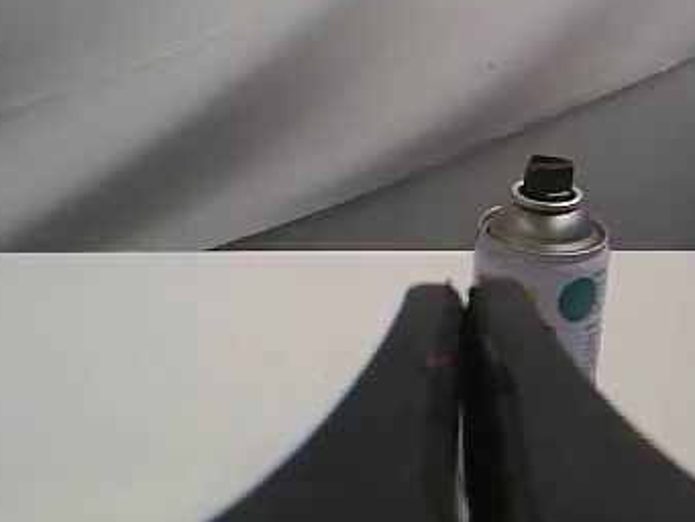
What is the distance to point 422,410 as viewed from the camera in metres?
0.087

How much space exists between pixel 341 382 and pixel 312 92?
40.0cm

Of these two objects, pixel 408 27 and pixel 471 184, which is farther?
pixel 471 184

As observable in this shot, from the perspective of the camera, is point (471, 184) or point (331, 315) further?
point (471, 184)

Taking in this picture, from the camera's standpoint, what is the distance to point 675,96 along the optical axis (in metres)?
0.983

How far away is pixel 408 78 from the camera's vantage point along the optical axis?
0.914 meters

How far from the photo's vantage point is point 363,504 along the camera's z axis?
73mm

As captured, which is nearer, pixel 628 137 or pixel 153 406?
pixel 153 406

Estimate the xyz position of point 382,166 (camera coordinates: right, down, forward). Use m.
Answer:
(0.032, -0.089, 0.945)

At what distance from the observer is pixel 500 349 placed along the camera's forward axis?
98 millimetres

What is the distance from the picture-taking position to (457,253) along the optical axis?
0.721 meters

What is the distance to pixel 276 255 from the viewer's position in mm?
709

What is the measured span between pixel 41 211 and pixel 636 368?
551 mm

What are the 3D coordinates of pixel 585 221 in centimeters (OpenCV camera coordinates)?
(10.2, -1.6, 42.5)

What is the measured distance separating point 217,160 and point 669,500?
0.868 metres

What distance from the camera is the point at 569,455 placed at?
79 millimetres

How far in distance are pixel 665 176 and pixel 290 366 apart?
1.922 feet

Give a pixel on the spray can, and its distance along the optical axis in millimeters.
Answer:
(551, 276), 416 millimeters
